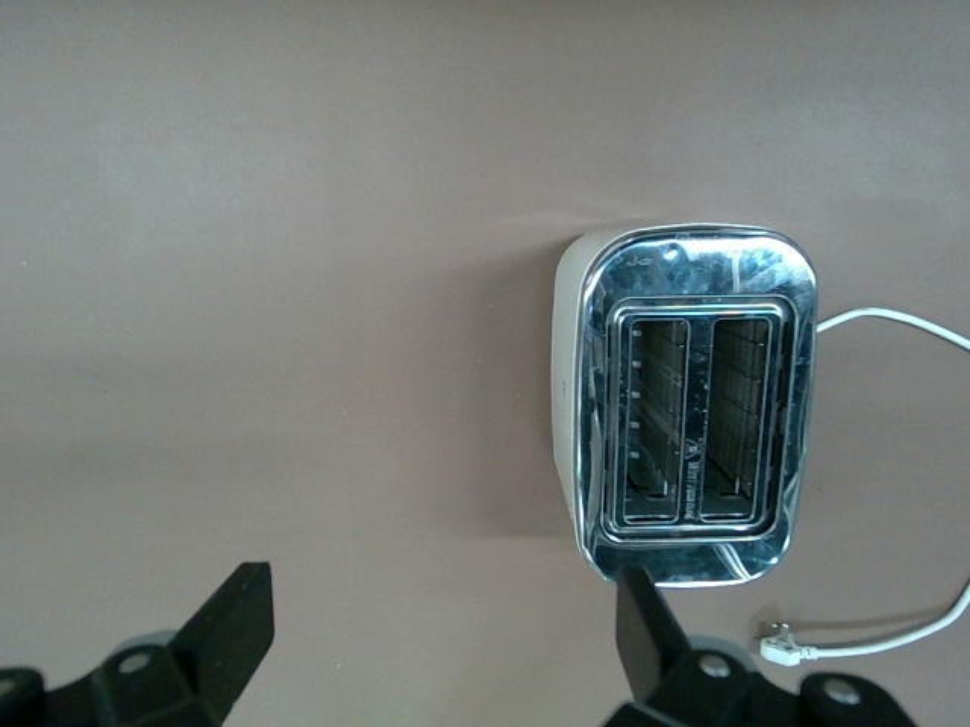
How much space is there between your fingertips and the toaster (inches)? Round it.
=> 10 inches.
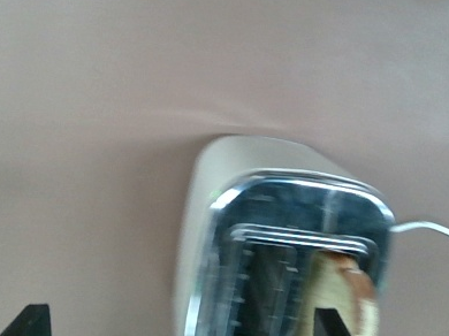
How much space is there between your fingertips and the toaster seen at <243, 256> (inches)? Round it.
=> 7 inches.
